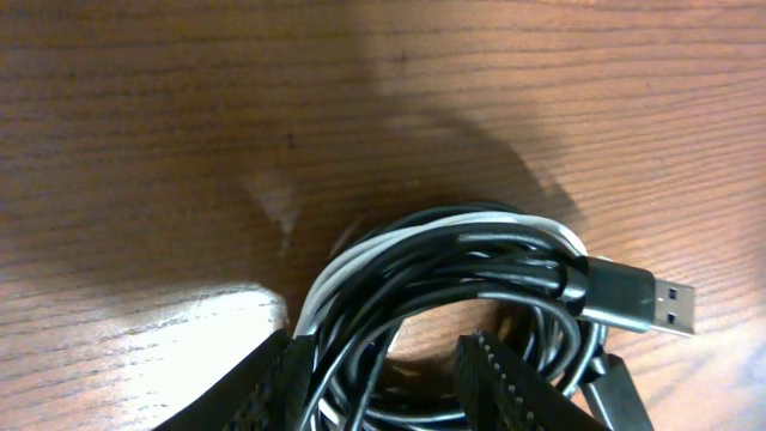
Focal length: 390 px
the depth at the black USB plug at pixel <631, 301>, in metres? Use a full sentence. Seen from the camera, the black USB plug at pixel <631, 301> lies at a depth of 0.107 m.
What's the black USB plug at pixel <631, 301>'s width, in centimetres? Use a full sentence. Width-wise, the black USB plug at pixel <631, 301> comes in at 1.7 cm.
